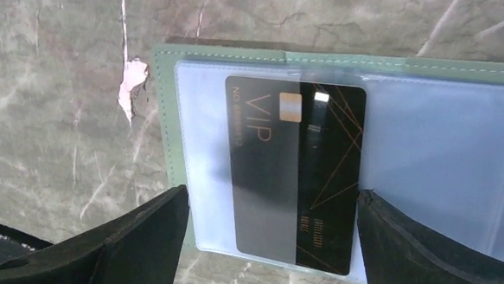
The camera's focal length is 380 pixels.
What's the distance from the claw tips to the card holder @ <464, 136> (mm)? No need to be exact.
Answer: 76 mm
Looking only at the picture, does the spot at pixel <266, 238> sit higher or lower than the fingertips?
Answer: lower
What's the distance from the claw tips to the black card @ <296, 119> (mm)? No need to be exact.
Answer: 32 mm
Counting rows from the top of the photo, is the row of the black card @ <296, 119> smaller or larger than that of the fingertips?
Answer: smaller
